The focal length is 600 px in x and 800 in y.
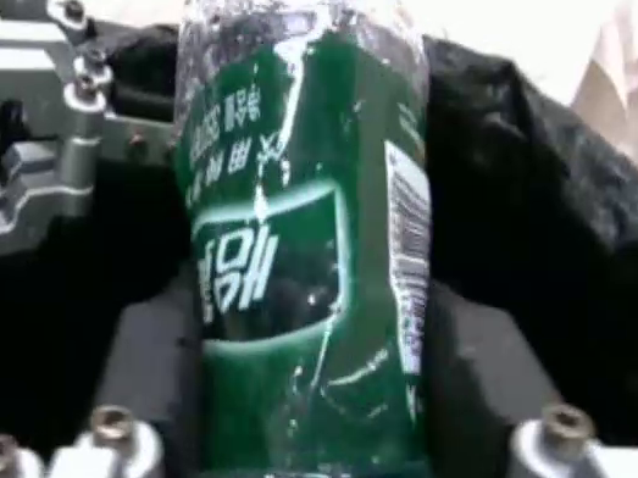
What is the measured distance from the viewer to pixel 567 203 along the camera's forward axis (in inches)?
6.65

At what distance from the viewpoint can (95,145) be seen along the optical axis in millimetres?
146

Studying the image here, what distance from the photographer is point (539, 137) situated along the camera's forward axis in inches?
6.77

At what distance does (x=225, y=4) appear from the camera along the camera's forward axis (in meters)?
0.12

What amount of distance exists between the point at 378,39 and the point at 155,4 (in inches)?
16.59

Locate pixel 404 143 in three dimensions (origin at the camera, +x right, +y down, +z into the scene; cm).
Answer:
(1.6, -1.3, 11.7)

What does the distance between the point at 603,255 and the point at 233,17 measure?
0.11m

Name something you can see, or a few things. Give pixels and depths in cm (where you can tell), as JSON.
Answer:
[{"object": "clear bottle", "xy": [303, 270]}, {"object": "crinkly black plastic bag", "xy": [592, 234], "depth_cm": 16.6}]

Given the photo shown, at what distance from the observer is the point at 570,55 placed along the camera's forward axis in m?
0.61

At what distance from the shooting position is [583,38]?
1.984 ft

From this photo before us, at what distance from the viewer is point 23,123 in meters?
0.14

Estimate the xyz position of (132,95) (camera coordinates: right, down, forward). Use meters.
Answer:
(-0.056, -0.032, 0.174)

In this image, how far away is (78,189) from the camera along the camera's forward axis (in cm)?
14.8
